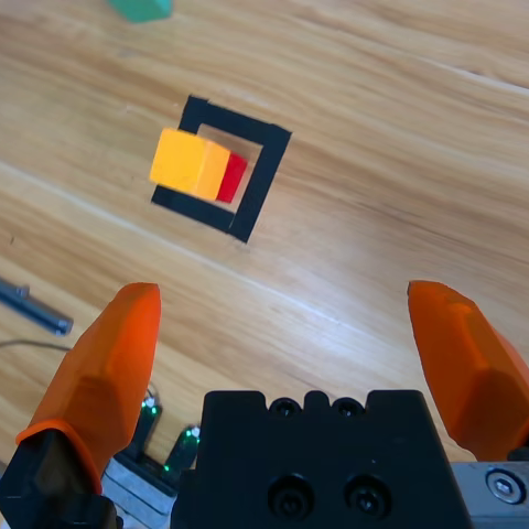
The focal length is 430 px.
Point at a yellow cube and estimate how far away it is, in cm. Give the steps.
Pixel: (191, 162)
Endpoints: (156, 152), (223, 175)
Size in the image = √((223 − 156)² + (175 − 152)²) = 71 px
True size ≈ 5.2 cm
Distance from the camera = focal length × true size ÷ size in the image = 430 × 5.2 ÷ 71 = 31.5 cm
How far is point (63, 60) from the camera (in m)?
0.420
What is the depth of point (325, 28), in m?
0.352
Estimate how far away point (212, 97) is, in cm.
38.1
